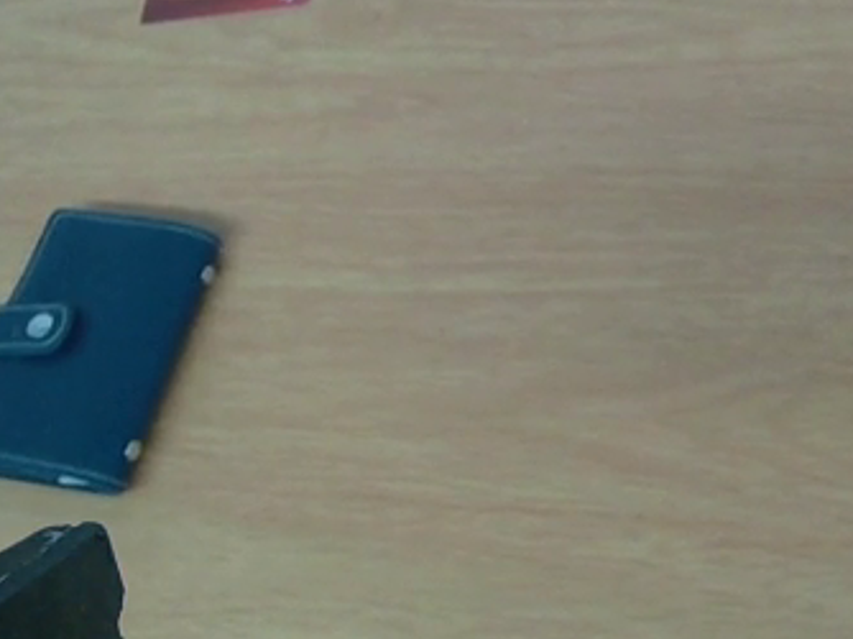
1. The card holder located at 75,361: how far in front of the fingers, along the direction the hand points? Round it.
about 0.24 m
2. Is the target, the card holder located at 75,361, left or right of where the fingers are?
left
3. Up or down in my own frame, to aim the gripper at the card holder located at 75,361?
down
